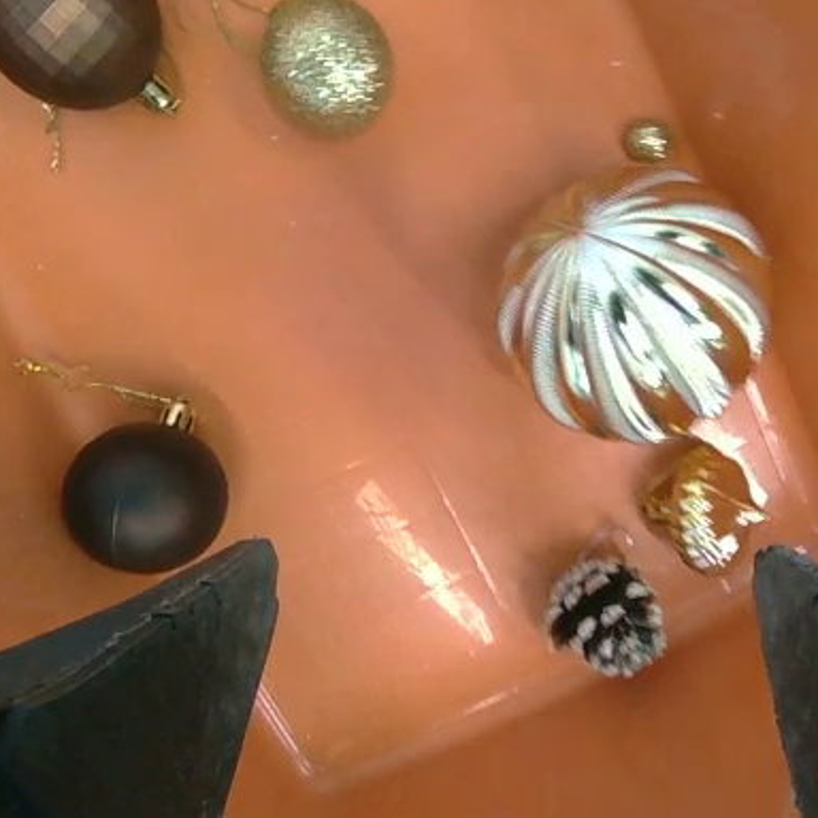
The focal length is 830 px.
Were the glittery gold ball @ 326,62 moved across to the gripper's other side, would it appear right of the gripper in the image?
Answer:
yes
Which sideways direction, right or left, would not bring the gripper nearer to the faceted brown ball @ 64,13 as the camera sees it?
Answer:
right
If the faceted brown ball @ 64,13 were in the middle of the frame, which direction, left or right, would the camera turn to put the frosted pinecone there instead?
Answer:
right
Ranking the objects by how close they appear to the image's bottom edge, closest first, does the gold-and-white striped bauble rank above the frosted pinecone?
Answer:
no
To find the gold-and-white striped bauble in the image after spotting the glittery gold ball @ 326,62, should I look left or right?
Answer:
right
Should a rope on the gold-and-white striped bauble be pulled rightwards to centre it in the frame?
Answer:
no
